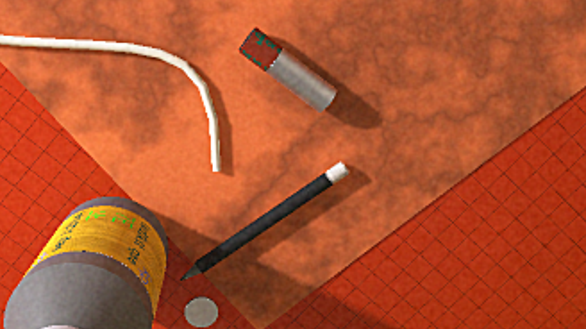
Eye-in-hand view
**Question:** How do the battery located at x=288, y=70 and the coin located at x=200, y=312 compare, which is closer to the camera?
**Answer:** Going with the battery.

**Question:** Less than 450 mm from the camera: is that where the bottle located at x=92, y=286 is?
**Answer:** Yes

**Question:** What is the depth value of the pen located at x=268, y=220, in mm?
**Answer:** Maybe 319 mm.

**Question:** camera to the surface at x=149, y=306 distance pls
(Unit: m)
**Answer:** I'd say 0.251 m.

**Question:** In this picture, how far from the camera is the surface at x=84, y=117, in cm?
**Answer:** Depth: 30.3 cm.

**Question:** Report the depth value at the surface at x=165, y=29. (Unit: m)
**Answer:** Depth: 0.296 m.

